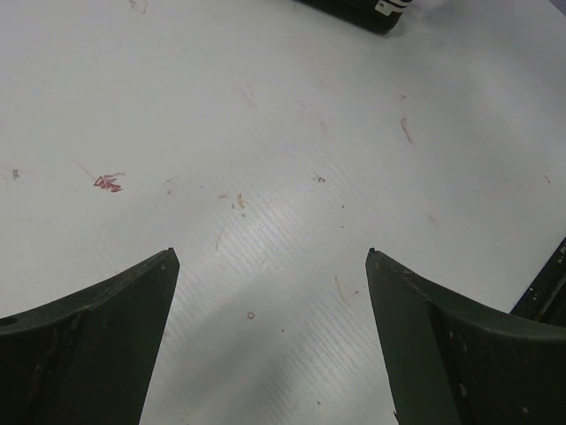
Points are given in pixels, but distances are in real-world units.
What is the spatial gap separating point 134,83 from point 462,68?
305 millimetres

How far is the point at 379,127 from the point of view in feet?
0.930

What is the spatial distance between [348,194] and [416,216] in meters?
0.056

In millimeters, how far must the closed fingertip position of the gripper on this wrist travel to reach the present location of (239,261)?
68

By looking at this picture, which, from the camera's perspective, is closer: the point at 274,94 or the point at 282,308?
the point at 282,308

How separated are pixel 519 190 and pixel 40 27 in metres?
0.394

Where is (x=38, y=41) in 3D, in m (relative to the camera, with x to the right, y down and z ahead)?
(-0.167, -0.119, 0.232)

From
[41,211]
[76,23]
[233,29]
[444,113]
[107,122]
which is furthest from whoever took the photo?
[444,113]

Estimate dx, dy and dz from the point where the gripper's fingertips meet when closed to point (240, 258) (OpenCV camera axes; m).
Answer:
(-0.022, 0.007, 0.065)

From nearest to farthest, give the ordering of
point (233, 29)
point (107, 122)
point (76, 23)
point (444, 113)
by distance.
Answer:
1. point (107, 122)
2. point (76, 23)
3. point (233, 29)
4. point (444, 113)

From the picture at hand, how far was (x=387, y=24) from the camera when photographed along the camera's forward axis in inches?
12.25

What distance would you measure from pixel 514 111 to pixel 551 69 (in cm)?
10.3

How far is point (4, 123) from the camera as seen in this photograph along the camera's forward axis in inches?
8.14

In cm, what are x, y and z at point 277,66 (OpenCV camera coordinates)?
(-0.7, -12.1, 27.9)

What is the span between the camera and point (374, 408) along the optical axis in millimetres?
202

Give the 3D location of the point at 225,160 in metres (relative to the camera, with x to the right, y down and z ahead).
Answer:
(-0.041, -0.038, 0.236)

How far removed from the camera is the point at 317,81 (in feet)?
0.934

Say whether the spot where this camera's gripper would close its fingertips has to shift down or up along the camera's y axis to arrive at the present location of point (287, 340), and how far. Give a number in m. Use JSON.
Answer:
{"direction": "down", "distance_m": 0.054}

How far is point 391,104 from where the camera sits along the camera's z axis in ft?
0.972

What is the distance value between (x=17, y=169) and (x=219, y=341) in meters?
0.154

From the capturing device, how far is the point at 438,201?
271 mm

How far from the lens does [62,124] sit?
0.708ft

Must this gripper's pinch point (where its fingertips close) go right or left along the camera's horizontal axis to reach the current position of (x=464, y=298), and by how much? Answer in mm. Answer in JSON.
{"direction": "right", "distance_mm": 55}

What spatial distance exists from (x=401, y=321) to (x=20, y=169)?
0.220 metres

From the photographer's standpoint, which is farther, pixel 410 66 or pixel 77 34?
pixel 410 66

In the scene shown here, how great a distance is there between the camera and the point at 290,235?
229 mm
